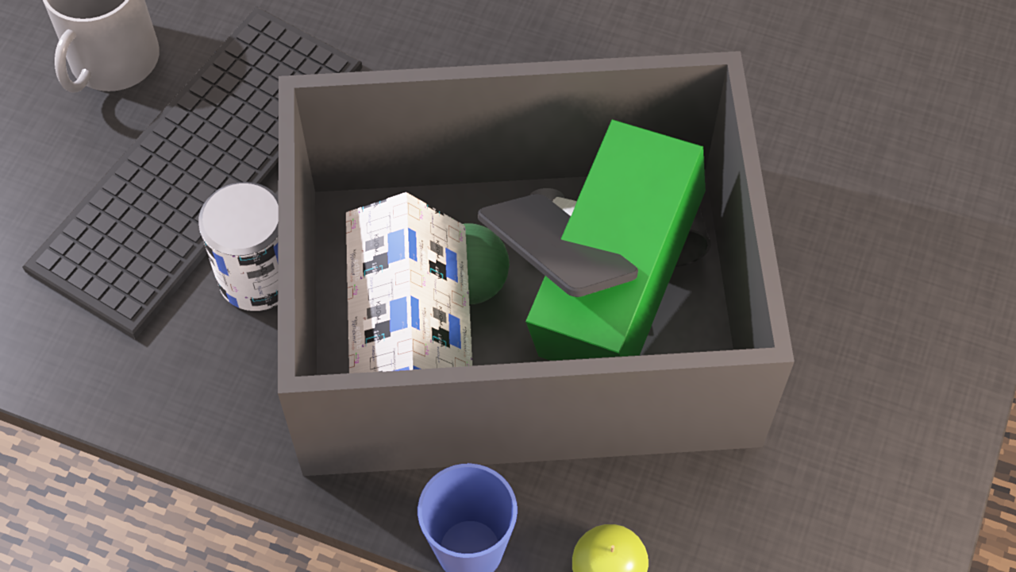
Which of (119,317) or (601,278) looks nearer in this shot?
(601,278)

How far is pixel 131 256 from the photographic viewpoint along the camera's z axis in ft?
4.697

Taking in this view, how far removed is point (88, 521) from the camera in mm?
2254

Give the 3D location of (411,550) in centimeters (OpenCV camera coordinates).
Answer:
(-8.1, 22.3, 131.4)

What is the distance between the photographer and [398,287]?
1275mm

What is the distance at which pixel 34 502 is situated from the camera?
226.8cm

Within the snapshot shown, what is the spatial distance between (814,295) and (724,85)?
0.707 ft

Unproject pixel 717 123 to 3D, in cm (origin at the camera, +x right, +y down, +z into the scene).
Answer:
(19.0, -14.7, 141.2)

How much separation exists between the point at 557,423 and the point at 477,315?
0.174 meters

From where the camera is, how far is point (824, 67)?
5.105 ft

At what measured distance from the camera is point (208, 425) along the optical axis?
1369 mm

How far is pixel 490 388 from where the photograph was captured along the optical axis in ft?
3.987

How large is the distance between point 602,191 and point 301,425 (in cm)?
31.5

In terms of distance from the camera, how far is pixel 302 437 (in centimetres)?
127.4

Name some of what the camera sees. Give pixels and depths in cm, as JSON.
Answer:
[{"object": "cup", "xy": [467, 517], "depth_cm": 131.8}, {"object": "box", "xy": [406, 287], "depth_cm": 127.0}]

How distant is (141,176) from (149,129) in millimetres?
55

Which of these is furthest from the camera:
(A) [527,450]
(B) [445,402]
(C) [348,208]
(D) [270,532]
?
(D) [270,532]

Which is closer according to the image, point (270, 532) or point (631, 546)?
point (631, 546)
